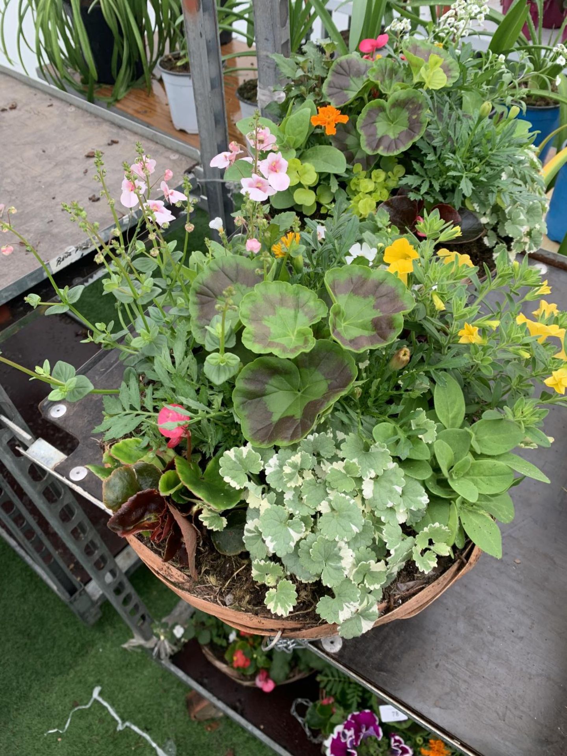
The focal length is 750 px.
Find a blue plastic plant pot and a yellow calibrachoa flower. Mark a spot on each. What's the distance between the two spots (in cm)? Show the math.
Blue plastic plant pot: at (542, 123), depth ≈ 110.8 cm
Yellow calibrachoa flower: at (401, 258), depth ≈ 60.2 cm
Gap in the image plane ≈ 40.4 cm
Depth gap = 110.8 − 60.2 = 50.6 cm
Total distance = √(gap in the image plane² + depth gap²) = √(40.4² + 50.6²) = 64.7 cm
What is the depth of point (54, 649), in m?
1.100
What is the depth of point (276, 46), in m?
0.821
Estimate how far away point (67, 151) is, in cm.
100.5
